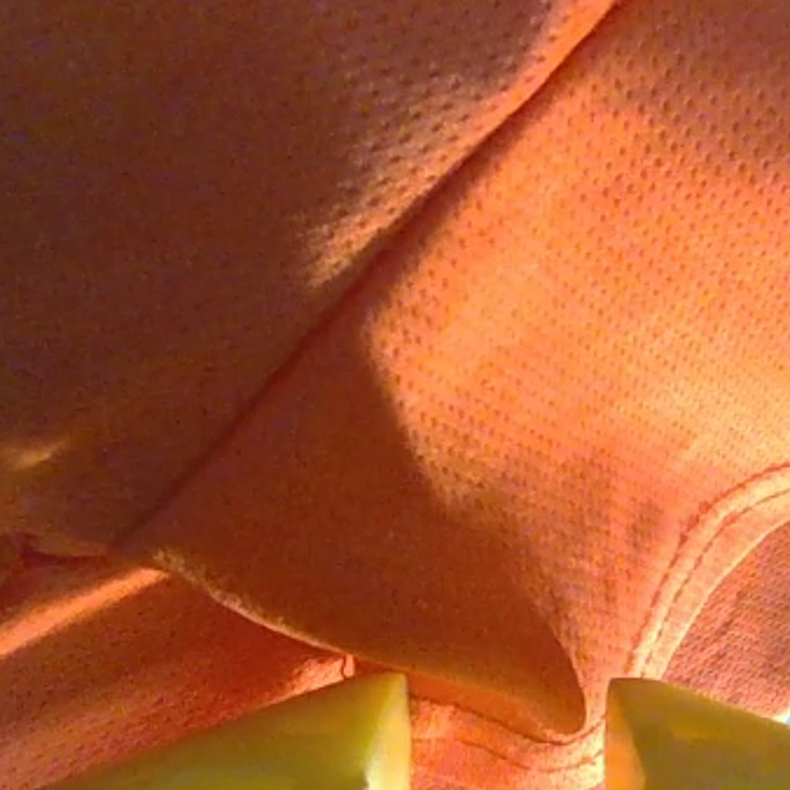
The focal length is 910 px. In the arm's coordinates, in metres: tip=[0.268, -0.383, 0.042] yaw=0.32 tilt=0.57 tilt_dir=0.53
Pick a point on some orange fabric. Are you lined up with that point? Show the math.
Orange fabric: pixel (552, 262)
Going straight down, the gripper lands at: (454, 669)
Error right in the image ~ 0.013 m
Error up in the image ~ 0.044 m
Image right, in the arm's axes = (cos(yaw), sin(yaw)) = (cos(0.32), sin(0.32)) = (0.949, 0.315)
Image up, in the arm's axes = (-sin(yaw), cos(yaw)) = (-0.315, 0.949)
Move = error right * image right + error up * image up = 0.013 * (0.949, 0.315) + 0.044 * (-0.315, 0.949) = (-0.002, 0.046) m
Goal = tip + move = (0.268, -0.383) + (-0.002, 0.046) = (0.266, -0.337) m
Length of the move = sqrt((-0.002)**2 + 0.046**2) = 0.046 m
Lined up (within 0.02 m)? 0.046 >= 0.02, so no
